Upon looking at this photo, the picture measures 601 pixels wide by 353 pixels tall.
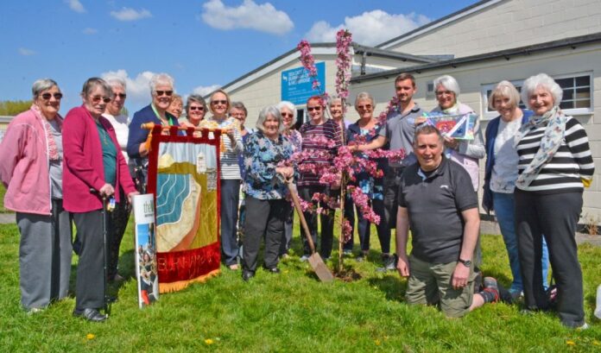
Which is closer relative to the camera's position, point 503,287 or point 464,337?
point 464,337

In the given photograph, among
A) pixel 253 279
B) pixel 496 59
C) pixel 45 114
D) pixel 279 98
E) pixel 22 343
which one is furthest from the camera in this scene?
pixel 279 98

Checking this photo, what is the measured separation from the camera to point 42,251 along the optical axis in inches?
156

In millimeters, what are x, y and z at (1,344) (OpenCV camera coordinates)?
(-2267, 1276, 3342)

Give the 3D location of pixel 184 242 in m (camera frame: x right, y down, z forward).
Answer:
(-1.26, 0.72, 4.77)

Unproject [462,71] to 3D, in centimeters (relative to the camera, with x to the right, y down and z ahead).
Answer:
(347, -226, 945)

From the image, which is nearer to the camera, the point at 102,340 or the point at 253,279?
the point at 102,340

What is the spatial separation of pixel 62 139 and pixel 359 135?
308 cm

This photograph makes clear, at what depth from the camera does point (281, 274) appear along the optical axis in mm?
5340

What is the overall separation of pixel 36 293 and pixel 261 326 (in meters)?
2.09

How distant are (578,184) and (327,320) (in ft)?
7.83

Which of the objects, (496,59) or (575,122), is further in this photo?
(496,59)

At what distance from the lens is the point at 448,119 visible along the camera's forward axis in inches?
178

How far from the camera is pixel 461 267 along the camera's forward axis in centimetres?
378

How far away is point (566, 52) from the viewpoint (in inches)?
312

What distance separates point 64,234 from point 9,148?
0.92 meters

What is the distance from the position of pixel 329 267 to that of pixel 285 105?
2.17m

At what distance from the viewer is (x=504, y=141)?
434 cm

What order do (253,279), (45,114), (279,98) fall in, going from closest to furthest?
1. (45,114)
2. (253,279)
3. (279,98)

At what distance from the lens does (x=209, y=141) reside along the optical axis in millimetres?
5047

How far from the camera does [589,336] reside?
3506 mm

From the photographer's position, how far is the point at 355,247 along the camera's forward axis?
704cm

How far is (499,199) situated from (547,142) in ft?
3.12
